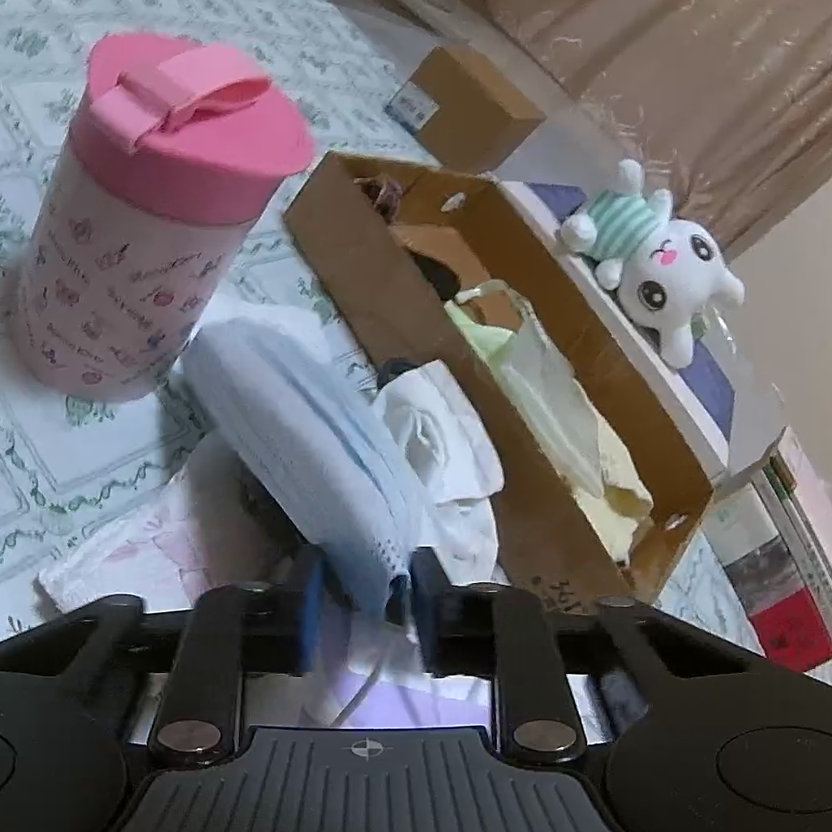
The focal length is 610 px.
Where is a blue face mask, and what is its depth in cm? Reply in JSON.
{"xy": [306, 435], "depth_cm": 16.5}
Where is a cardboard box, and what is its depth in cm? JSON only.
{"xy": [550, 548], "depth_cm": 30.8}
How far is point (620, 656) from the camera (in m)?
0.072
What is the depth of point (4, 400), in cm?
21.8
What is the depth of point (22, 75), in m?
0.315
